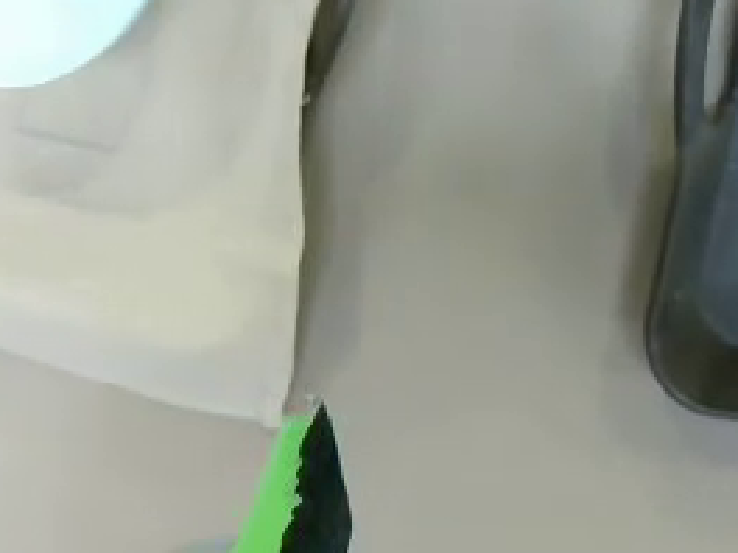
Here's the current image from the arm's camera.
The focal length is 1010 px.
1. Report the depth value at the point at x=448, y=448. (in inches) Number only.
15.4
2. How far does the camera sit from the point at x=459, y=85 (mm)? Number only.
348
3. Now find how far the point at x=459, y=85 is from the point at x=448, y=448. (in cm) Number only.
14.1
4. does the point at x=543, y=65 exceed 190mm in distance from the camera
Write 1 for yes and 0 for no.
1
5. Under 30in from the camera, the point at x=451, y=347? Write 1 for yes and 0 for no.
1
